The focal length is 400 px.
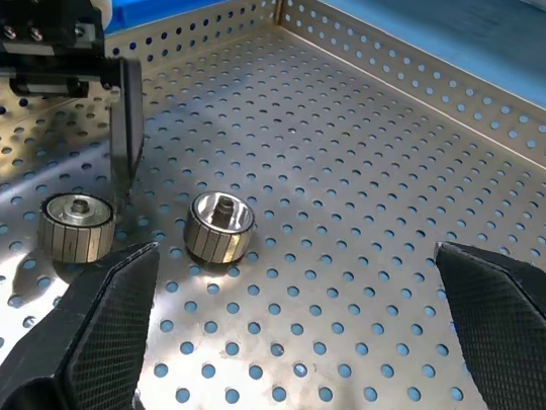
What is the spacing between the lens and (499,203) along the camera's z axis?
0.947 ft

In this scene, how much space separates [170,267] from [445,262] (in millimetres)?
146

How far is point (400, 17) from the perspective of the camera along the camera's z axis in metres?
0.480

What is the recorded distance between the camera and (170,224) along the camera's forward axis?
0.226m

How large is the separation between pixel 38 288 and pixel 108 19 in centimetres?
13.5

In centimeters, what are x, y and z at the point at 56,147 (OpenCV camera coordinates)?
(-14.2, -3.8, 25.1)

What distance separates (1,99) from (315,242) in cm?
22.4

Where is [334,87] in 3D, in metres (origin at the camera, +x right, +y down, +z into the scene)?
(0.054, -0.105, 0.360)

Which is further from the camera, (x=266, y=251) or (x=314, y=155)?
(x=314, y=155)

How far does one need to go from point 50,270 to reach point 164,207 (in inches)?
2.81

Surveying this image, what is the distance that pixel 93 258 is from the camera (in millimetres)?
188

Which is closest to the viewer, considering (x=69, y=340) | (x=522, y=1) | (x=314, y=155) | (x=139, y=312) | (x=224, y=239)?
(x=69, y=340)

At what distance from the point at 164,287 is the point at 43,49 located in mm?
122

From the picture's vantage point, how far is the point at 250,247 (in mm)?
225

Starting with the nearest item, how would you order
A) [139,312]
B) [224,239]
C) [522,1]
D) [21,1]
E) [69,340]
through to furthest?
[69,340] → [139,312] → [21,1] → [224,239] → [522,1]

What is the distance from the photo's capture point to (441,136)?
0.334 meters

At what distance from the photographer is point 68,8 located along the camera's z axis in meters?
0.162

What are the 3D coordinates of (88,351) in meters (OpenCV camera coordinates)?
(-0.029, 0.023, 0.060)

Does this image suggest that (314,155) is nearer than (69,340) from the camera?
No

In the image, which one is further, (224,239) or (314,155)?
(314,155)

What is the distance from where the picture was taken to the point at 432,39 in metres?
0.451

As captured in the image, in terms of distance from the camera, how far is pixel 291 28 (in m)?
0.418

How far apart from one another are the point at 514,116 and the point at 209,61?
26.3 centimetres
